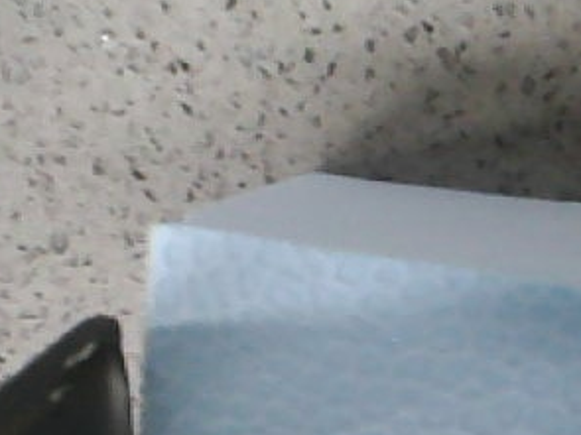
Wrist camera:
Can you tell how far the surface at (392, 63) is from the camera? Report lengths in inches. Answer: about 6.4 in
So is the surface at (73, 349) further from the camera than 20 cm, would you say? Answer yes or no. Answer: no
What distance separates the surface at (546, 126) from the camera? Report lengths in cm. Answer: about 15.5 cm
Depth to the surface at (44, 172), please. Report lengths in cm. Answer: about 18.6 cm
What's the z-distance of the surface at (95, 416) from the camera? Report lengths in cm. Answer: about 10.9 cm
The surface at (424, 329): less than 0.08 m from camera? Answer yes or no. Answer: no
